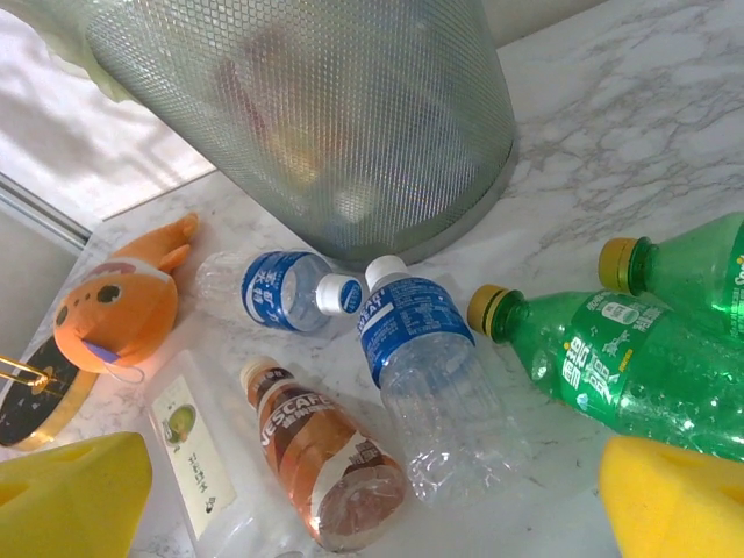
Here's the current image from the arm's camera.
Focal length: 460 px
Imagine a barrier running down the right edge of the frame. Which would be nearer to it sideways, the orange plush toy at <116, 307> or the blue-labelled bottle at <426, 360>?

The blue-labelled bottle

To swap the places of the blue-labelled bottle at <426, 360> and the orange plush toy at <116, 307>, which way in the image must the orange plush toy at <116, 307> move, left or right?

Right

